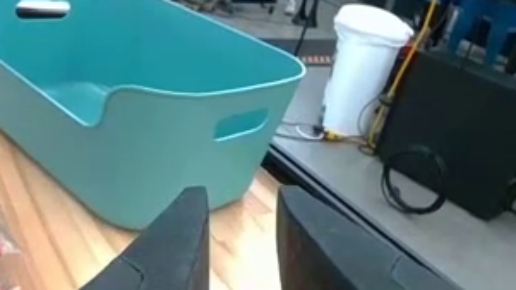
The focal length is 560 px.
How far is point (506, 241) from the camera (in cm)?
221.9
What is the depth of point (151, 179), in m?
0.383
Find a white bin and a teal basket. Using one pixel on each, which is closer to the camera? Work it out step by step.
White bin: pixel (372, 31), depth ≈ 258.7 cm
Teal basket: pixel (136, 93), depth ≈ 34.8 cm
Compare the depths: 34.8 < 258.7
Answer: teal basket
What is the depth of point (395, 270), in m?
0.070
